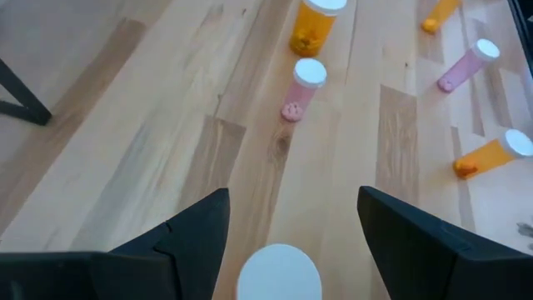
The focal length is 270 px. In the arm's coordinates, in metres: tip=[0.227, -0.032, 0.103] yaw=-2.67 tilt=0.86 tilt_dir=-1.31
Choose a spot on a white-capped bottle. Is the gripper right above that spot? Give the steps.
White-capped bottle: pixel (279, 271)
Spot straight below the gripper: (248, 245)
Error right in the image ≈ 0.007 m
Error up in the image ≈ -0.024 m
Image right, in the arm's axes = (cos(yaw), sin(yaw)) = (cos(-2.67), sin(-2.67)) = (-0.891, -0.454)
Image up, in the arm's axes = (-sin(yaw), cos(yaw)) = (0.454, -0.891)
Move = error right · image right + error up · image up = 0.007 · (-0.891, -0.454) + (-0.024) · (0.454, -0.891) = (-0.017, 0.018) m
Target = tip + move = (0.227, -0.032) + (-0.017, 0.018) = (0.210, -0.014) m
Length of the move = √((-0.017)² + 0.018²) = 0.025 m
Lined up (within 0.02 m)? 0.025 ≥ 0.02, so no
